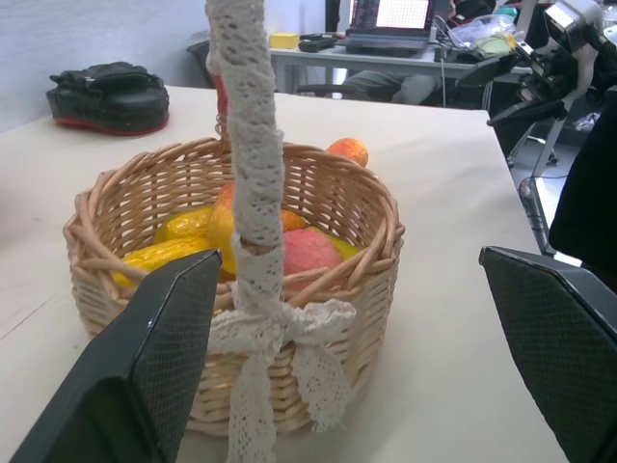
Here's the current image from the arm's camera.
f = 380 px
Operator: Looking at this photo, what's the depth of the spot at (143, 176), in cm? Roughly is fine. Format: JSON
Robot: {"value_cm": 26}
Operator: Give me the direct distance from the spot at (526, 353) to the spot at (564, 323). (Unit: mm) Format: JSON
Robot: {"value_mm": 16}
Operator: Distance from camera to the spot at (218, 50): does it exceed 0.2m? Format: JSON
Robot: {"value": false}
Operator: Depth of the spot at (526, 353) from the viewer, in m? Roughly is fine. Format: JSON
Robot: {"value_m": 0.08}
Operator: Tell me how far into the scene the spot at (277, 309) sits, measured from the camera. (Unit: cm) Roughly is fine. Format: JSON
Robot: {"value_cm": 13}
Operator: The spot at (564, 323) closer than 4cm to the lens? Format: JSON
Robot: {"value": false}
